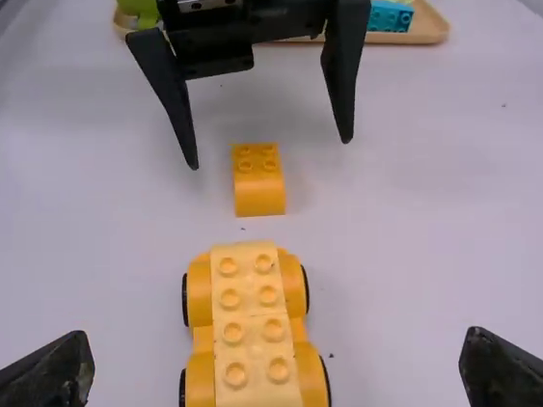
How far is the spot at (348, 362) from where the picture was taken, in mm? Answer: Around 184mm.
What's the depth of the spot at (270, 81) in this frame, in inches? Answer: Around 14.0in.
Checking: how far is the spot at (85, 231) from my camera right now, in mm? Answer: Around 229mm.
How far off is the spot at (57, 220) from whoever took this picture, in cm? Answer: Around 23.4cm.
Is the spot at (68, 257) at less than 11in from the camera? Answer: Yes.
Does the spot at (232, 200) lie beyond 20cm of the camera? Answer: Yes.
